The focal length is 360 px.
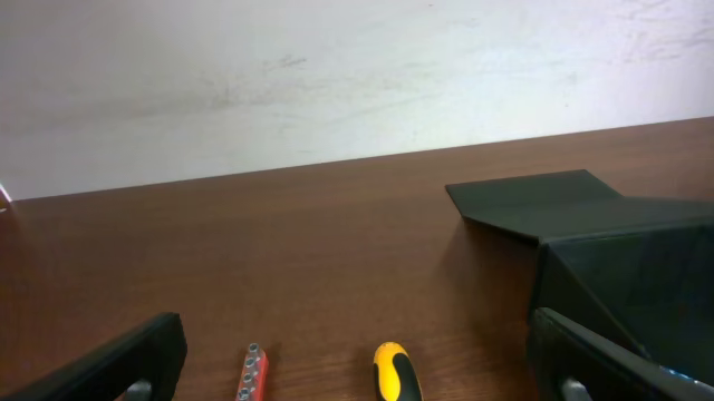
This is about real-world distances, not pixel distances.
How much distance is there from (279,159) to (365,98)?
18.2 cm

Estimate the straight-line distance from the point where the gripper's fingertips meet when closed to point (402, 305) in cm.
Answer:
24.9

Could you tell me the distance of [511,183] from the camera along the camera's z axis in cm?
51.3

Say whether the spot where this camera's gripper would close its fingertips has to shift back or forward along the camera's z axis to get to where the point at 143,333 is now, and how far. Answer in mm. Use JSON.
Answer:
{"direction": "back", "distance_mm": 17}

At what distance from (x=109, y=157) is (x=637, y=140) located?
88.7cm

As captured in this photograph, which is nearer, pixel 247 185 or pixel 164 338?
pixel 164 338

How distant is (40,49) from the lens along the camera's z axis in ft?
1.711

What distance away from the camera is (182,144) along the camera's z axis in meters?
0.605

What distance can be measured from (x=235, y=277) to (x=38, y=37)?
1.552 ft

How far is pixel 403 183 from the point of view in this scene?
0.548 meters

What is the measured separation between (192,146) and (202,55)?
151 millimetres

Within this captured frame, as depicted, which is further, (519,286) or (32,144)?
(32,144)

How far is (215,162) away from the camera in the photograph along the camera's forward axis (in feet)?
2.054

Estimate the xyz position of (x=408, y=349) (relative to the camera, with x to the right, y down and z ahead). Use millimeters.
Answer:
(41, 119, 291)

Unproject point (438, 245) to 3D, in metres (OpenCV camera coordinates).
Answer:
(0.090, 0.049, 0.405)

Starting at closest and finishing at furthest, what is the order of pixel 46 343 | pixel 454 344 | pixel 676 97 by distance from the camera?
pixel 454 344 → pixel 46 343 → pixel 676 97

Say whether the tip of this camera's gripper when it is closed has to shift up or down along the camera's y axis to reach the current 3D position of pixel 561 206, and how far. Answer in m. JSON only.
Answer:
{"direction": "up", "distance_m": 0.027}

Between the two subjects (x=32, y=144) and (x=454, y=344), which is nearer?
(x=454, y=344)

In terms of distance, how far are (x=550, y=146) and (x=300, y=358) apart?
538mm

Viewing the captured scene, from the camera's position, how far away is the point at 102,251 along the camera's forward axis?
18.13 inches

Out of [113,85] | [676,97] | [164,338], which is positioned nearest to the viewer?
[164,338]

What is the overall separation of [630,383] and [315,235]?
15.68 inches

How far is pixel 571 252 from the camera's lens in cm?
26.6

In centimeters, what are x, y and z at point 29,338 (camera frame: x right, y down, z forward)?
(-31.1, 12.9, 34.0)

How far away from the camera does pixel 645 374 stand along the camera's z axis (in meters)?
0.060

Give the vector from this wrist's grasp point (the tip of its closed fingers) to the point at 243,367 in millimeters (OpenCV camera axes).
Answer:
(-92, 100, 196)

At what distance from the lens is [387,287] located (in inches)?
14.00
